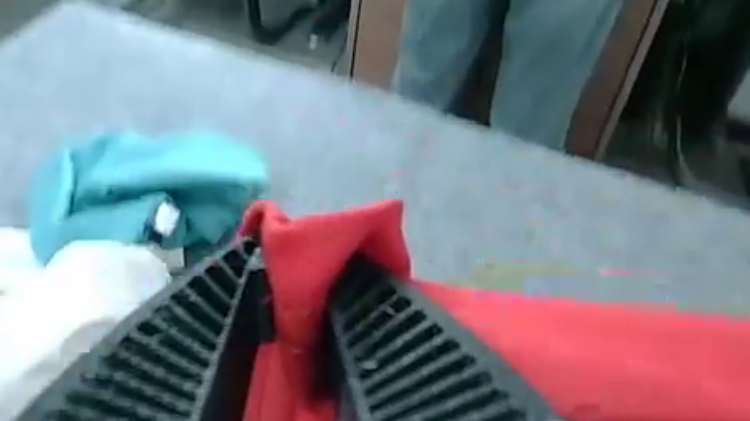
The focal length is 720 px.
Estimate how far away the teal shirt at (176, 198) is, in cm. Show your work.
Actual size ~ 14.7 cm
Edge pixels: (31, 198), (257, 198)
Size in pixels = 257 - 31 = 226 px
Depth = focal length * actual size / size in pixels = 720 * 14.7 / 226 = 46.8 cm
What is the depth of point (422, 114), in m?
0.638
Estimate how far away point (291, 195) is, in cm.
54.6
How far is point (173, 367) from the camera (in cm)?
9.4
